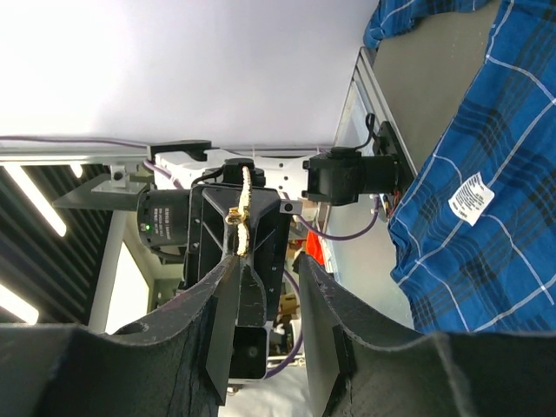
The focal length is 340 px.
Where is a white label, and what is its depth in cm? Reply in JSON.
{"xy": [472, 197], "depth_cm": 35.5}
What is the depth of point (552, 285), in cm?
28.6
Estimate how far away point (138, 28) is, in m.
0.620
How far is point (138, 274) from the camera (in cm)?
398.3
